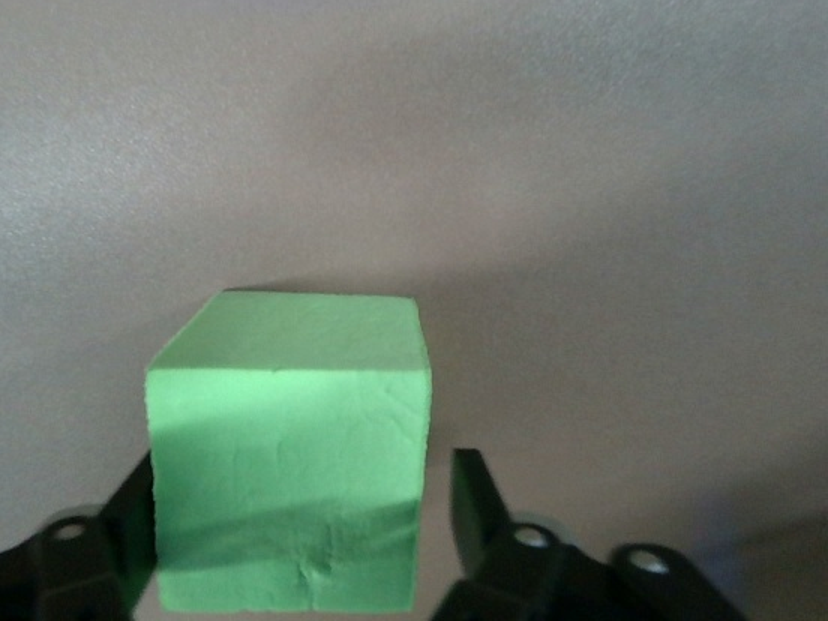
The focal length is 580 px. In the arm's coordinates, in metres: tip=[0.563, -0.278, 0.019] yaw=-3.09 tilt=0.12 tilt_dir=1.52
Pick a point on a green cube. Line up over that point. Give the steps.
Green cube: at (287, 479)
Where the gripper would land: (316, 487)
Offset right in the image ~ -0.003 m
Offset up in the image ~ 0.024 m
Image right, in the arm's axes = (cos(yaw), sin(yaw)) = (cos(-3.09), sin(-3.09)) = (-0.999, -0.052)
Image up, in the arm's axes = (-sin(yaw), cos(yaw)) = (0.052, -0.999)
Move = offset right * image right + offset up * image up = -0.003 * (-0.999, -0.052) + 0.024 * (0.052, -0.999) = (0.004, -0.024) m
New position = tip + move = (0.563, -0.278) + (0.004, -0.024) = (0.567, -0.302) m
Length of the move = sqrt(0.004**2 + (-0.024)**2) = 0.024 m
Lined up already (within 0.02 m)? 0.024 >= 0.02, so no
